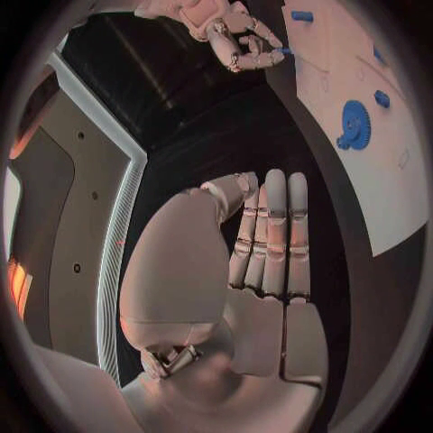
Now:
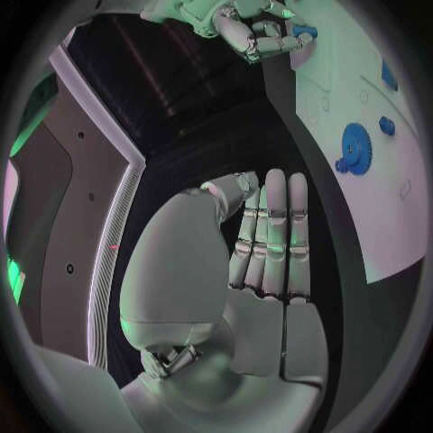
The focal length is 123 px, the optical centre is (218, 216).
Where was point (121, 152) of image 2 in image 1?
[122, 148]
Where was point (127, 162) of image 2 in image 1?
[129, 159]
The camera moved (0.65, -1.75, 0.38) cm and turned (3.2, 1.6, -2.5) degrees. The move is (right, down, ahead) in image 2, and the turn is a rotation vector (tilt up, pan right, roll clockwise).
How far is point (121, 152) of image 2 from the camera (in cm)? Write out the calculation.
Same point in image 1: (122, 148)
Lens distortion: too large to triangulate
Estimated depth ≈ 144.9 cm
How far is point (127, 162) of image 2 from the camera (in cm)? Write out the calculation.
Same point in image 1: (129, 159)
Lens distortion: too large to triangulate
Estimated depth ≈ 158.1 cm
